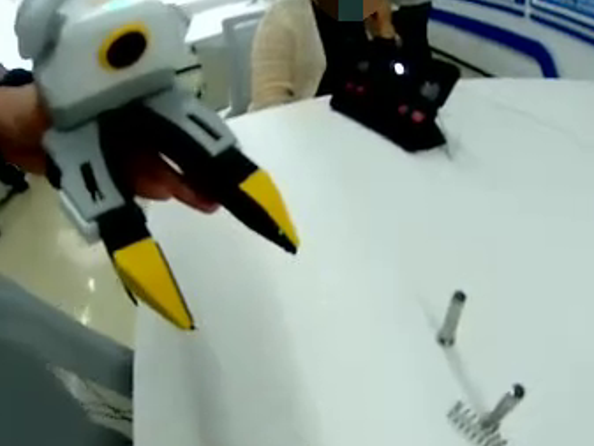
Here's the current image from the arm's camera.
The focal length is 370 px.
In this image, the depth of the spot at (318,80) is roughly 923mm.
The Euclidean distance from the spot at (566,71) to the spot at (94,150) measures 2763mm.
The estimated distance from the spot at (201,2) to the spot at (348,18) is 3564mm.
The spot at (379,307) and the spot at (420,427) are 114mm apart.
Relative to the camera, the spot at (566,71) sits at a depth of 1866mm.
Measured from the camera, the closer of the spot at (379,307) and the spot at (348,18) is the spot at (379,307).
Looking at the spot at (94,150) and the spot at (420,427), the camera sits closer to the spot at (94,150).
